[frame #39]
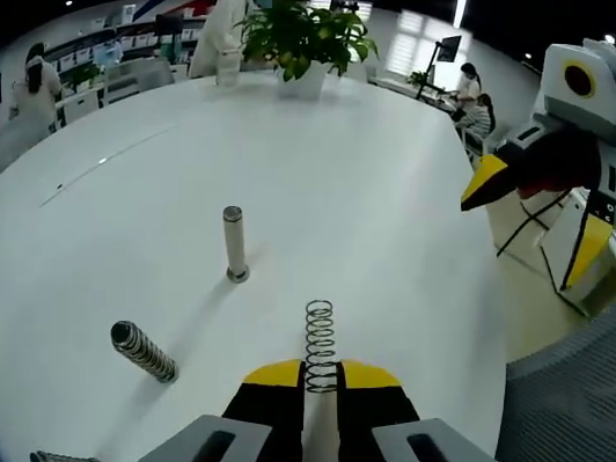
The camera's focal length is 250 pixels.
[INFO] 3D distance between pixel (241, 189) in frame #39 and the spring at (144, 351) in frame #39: 19.9 centimetres
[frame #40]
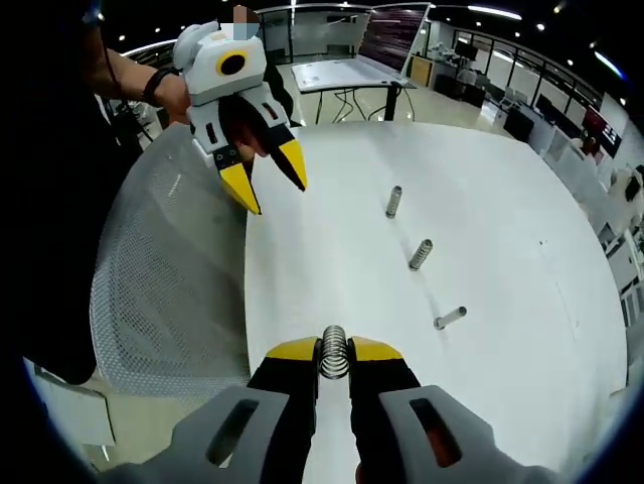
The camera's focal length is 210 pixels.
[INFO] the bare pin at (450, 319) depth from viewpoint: 20.1 centimetres
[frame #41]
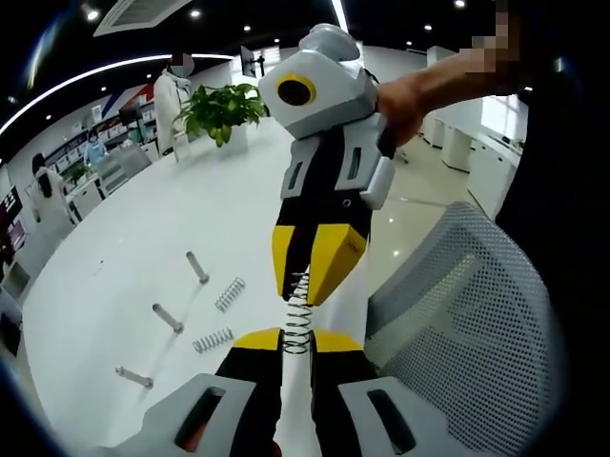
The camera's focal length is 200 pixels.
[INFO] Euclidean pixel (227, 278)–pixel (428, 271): 26.5 centimetres
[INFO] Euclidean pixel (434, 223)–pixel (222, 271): 190.5 centimetres
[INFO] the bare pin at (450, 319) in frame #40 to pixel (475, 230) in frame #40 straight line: 20.1 centimetres
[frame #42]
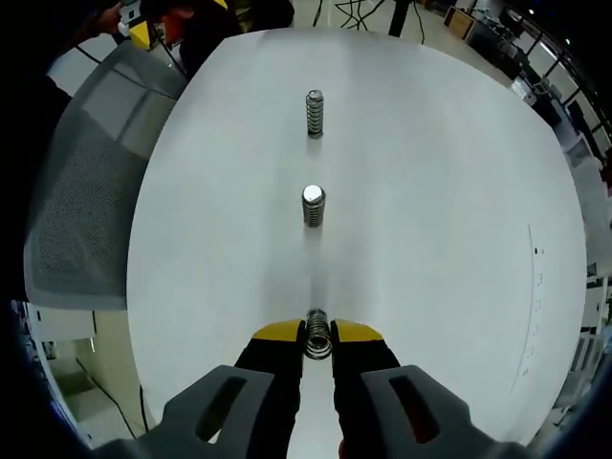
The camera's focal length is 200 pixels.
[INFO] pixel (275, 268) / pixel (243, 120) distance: 17.4 centimetres
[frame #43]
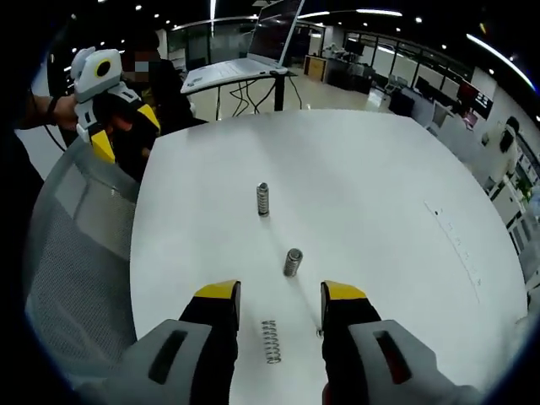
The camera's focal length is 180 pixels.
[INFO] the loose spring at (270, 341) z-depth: 15.6 centimetres
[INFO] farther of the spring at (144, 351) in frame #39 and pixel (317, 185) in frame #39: Pixel (317, 185) in frame #39
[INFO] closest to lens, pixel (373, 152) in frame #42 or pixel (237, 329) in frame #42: Pixel (237, 329) in frame #42
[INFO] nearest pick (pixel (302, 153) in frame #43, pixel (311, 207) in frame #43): Pixel (311, 207) in frame #43
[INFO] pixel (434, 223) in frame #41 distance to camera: 159.2 centimetres
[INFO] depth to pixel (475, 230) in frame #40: 31.6 centimetres
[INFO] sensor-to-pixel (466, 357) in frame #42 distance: 14.7 centimetres
